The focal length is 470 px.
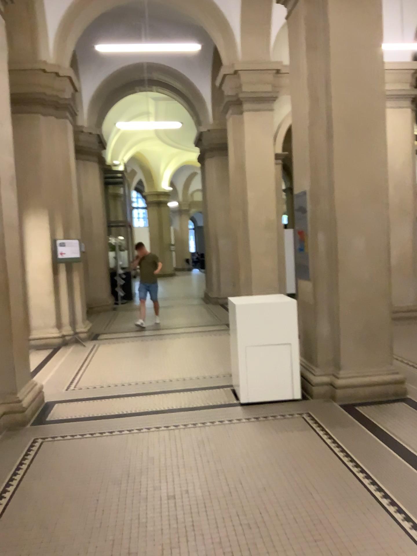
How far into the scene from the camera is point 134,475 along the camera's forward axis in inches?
126

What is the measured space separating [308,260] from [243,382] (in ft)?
4.54

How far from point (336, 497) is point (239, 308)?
2.03 m

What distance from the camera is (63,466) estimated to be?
11.1ft

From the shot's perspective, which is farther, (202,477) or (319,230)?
(319,230)

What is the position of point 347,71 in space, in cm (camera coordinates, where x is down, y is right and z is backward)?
(-195, 132, -445)

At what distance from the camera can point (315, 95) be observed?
15.0 feet

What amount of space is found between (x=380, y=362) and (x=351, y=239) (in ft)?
4.17

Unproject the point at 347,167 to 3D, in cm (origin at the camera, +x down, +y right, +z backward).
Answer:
(-104, 132, -446)

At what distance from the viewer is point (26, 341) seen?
183 inches

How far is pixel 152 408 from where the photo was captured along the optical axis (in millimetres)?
4488

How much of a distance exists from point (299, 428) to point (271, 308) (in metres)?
1.14

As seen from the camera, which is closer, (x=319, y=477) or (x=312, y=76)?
(x=319, y=477)

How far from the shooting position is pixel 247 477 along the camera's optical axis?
3104 millimetres

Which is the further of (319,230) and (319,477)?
(319,230)

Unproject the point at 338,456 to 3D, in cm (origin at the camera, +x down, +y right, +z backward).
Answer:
(129, 93, -334)

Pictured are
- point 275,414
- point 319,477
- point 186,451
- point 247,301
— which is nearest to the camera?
point 319,477

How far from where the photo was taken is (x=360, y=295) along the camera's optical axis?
178 inches

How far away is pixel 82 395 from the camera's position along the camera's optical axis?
184 inches

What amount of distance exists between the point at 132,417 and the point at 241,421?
1.01 metres

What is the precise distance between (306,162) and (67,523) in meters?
3.84

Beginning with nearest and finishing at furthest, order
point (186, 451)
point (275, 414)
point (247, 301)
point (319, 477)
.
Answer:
point (319, 477), point (186, 451), point (275, 414), point (247, 301)

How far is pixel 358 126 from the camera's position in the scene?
4438 millimetres
